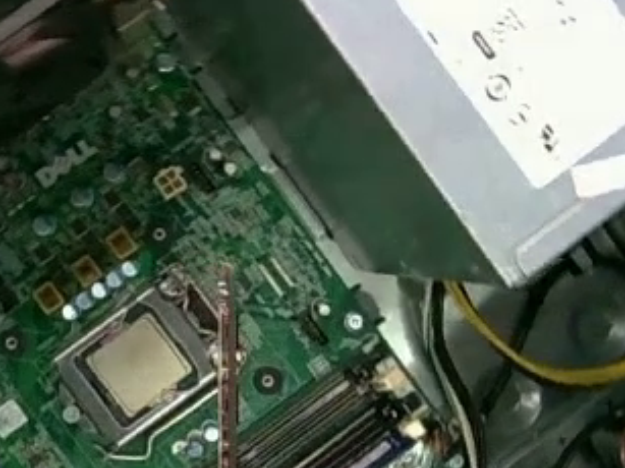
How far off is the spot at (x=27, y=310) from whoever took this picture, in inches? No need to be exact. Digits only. 12
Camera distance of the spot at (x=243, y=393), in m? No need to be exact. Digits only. 0.33
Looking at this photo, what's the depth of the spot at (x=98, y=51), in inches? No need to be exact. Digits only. 10
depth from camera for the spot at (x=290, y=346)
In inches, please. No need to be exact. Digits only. 13
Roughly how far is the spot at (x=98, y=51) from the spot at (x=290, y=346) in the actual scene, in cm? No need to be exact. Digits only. 15
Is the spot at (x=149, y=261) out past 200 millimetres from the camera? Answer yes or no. Yes.
